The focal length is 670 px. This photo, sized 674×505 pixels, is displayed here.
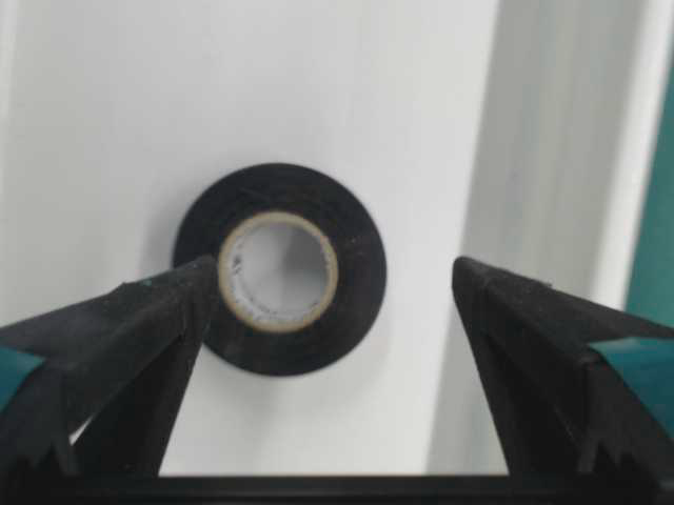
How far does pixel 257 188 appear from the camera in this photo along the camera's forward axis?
206 millimetres

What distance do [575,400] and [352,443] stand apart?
14.3 centimetres

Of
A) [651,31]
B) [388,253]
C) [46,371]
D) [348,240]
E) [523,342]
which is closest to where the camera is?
[46,371]

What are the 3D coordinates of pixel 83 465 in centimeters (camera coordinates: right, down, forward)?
(-4.3, 3.8, 11.7)

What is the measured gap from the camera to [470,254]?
0.741 feet

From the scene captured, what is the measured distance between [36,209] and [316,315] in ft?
0.343

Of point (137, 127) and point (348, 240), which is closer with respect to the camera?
point (348, 240)

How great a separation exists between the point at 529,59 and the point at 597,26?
0.028 metres

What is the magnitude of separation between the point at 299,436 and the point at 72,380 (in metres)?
0.152

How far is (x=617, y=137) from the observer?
18.2 centimetres

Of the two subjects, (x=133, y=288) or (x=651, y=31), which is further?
(x=651, y=31)

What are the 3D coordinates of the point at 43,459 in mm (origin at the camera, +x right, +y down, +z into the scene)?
(-37, 28, 88)

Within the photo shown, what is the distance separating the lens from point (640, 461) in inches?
3.44

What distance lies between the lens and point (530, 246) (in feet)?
0.703

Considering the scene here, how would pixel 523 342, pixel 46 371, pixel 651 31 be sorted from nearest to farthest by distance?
pixel 46 371 < pixel 523 342 < pixel 651 31

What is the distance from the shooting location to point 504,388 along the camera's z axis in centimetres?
13.5

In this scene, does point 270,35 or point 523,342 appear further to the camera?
point 270,35

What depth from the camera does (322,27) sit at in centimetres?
22.1

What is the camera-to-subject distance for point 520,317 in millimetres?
121

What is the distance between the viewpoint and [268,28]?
22.2 cm

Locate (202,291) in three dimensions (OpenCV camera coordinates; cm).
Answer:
(-2.8, 1.0, 15.2)

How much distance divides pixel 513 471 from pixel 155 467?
0.224ft

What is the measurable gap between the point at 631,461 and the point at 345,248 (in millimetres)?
126
